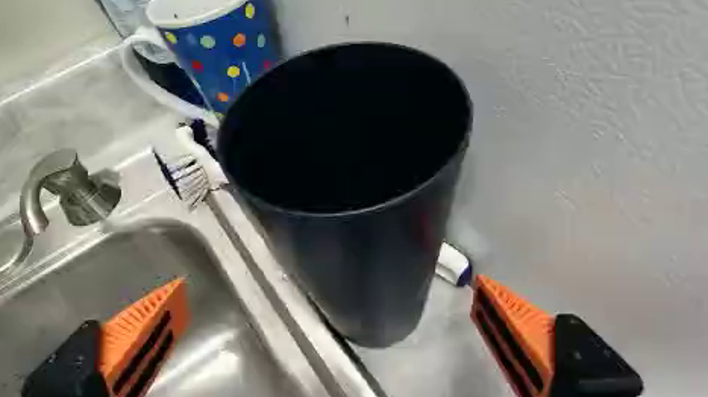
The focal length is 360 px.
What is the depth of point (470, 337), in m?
0.232
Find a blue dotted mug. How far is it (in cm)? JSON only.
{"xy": [209, 18], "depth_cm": 24.7}
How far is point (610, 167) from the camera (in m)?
0.124
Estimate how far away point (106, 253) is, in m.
0.346
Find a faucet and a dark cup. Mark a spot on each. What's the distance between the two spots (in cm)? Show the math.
Faucet: pixel (88, 196), depth ≈ 34.6 cm
Dark cup: pixel (340, 147), depth ≈ 18.3 cm
Offset across the image ≈ 23.7 cm
Depth offset = 34.6 - 18.3 = 16.3 cm
Total distance = √(offset across the image² + depth offset²) = √(23.7² + 16.3²) = 28.8 cm
